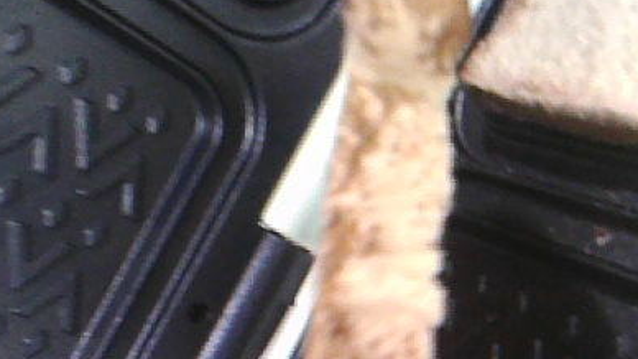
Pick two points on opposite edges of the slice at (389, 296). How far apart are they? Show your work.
Actual size: about 1.6 cm
Edge pixels: (318, 287), (444, 303)
Size in pixels = sqrt((444 - 318)^2 + (303 - 287)^2) = 127 px
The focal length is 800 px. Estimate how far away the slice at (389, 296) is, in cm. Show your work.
Depth = focal length * actual size / size in pixels = 800 * 1.6 / 127 = 10.1 cm
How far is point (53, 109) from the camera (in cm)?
20.4
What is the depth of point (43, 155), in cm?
20.5
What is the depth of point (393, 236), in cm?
9.7
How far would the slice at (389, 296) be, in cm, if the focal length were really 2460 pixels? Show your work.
Depth = focal length * actual size / size in pixels = 2460 * 1.6 / 127 = 31.0 cm
